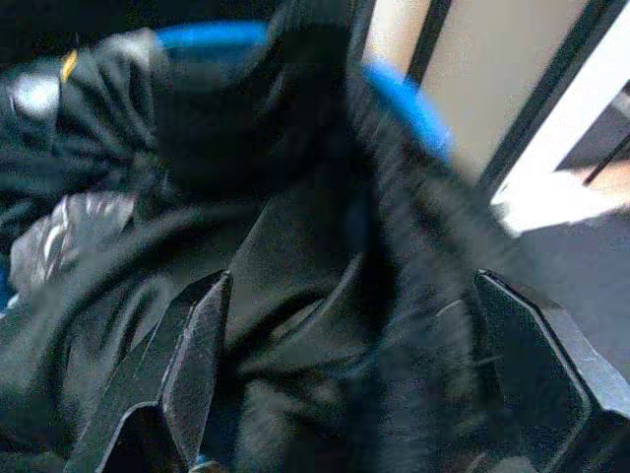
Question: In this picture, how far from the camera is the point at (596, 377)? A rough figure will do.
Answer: 0.07 metres

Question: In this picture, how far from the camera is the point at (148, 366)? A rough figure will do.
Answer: 0.07 metres

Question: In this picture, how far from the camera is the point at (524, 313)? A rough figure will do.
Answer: 0.09 metres

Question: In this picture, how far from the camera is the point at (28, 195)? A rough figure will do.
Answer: 0.25 metres

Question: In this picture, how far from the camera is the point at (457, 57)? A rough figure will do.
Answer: 0.84 metres

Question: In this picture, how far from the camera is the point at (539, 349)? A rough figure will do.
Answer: 0.08 metres

